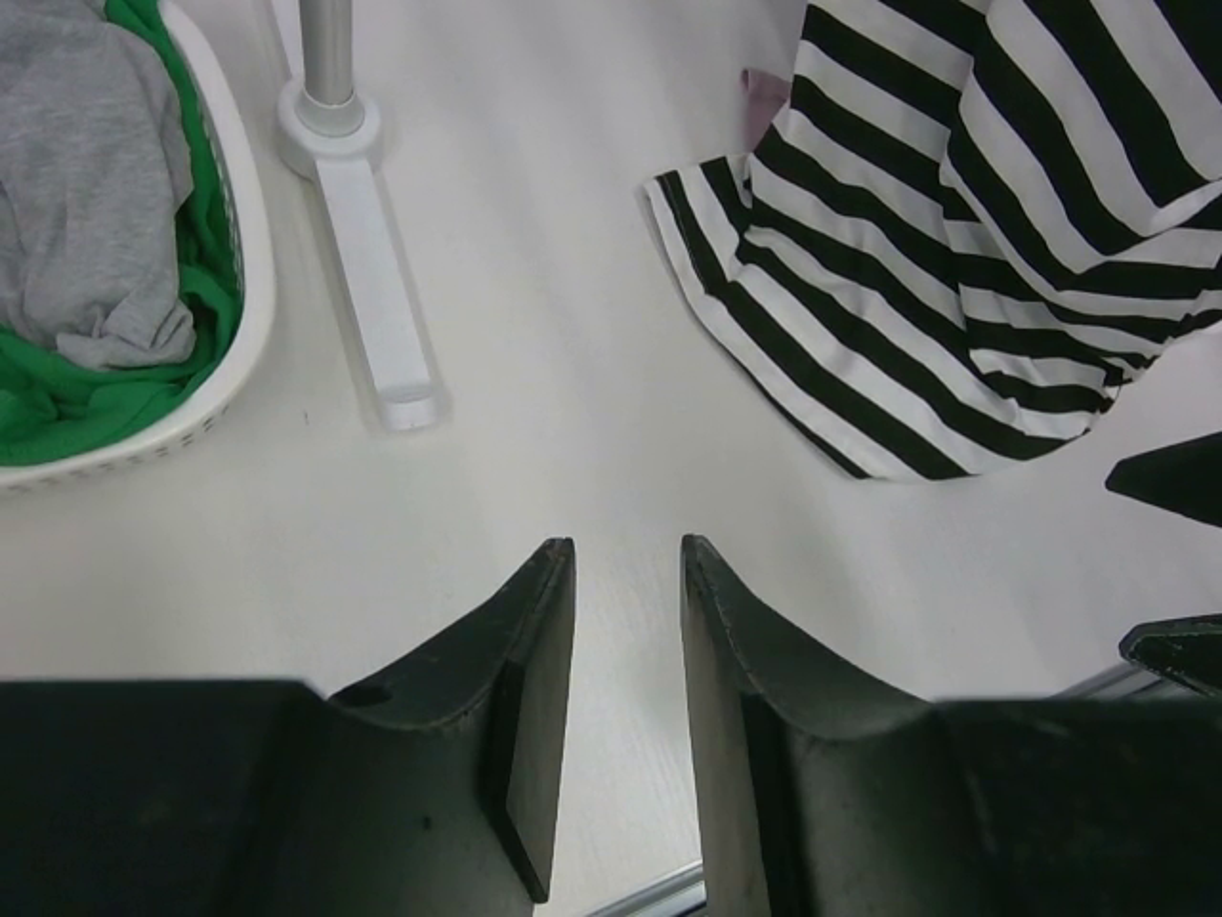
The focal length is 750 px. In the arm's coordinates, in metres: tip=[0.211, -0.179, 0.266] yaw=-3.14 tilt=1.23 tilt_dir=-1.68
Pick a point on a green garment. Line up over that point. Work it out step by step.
Green garment: pixel (62, 409)
Where the gripper would land: (474, 658)
Error right in the picture ~ -0.172 m
Error up in the picture ~ 0.078 m
Picture right, in the arm's axes = (cos(yaw), sin(yaw)) = (cos(-3.14), sin(-3.14)) = (-1.000, -0.002)
Picture up, in the arm's axes = (-sin(yaw), cos(yaw)) = (0.002, -1.000)
Move = error right * picture right + error up * picture up = -0.172 * (-1.000, -0.002) + 0.078 * (0.002, -1.000) = (0.172, -0.078) m
Goal = tip + move = (0.211, -0.179) + (0.172, -0.078) = (0.383, -0.257) m
Length of the move = sqrt(0.172**2 + (-0.078)**2) = 0.189 m
Lined up before the move (within 0.02 m)? 0.189 >= 0.02, so no
